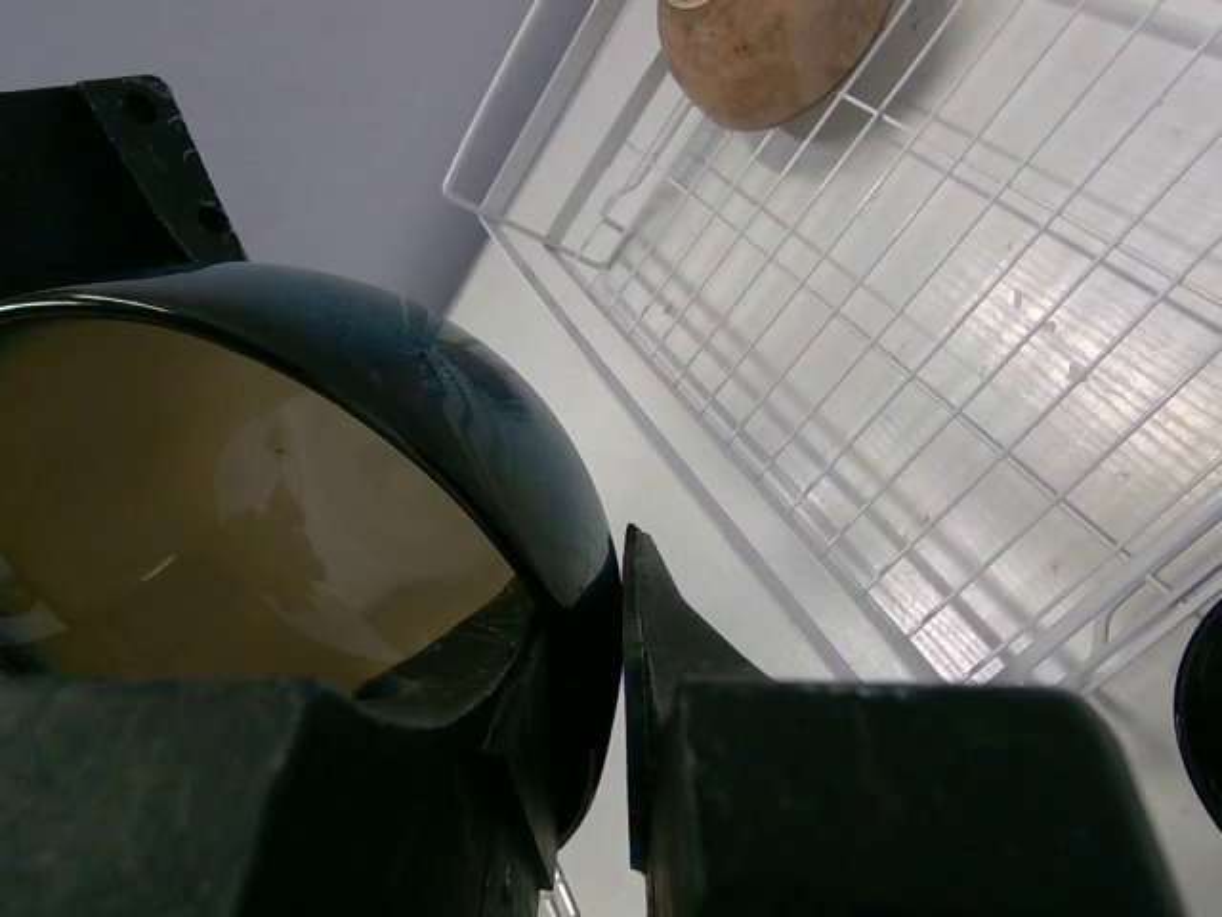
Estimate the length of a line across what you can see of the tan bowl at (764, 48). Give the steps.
Real size ≈ 9.4 cm
Edge pixels: (669, 65), (856, 65)
Size in pixels = 856 − 669 = 187 px
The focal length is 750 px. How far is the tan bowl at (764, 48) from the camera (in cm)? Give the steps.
Distance = focal length × real size / size in pixels = 750 × 9.4 / 187 = 37.7 cm
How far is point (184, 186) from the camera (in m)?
0.20
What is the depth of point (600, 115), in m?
0.58
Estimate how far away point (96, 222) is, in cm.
19.7
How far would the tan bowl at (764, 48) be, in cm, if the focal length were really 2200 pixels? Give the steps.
Distance = focal length × real size / size in pixels = 2200 × 9.4 / 187 = 110.6 cm
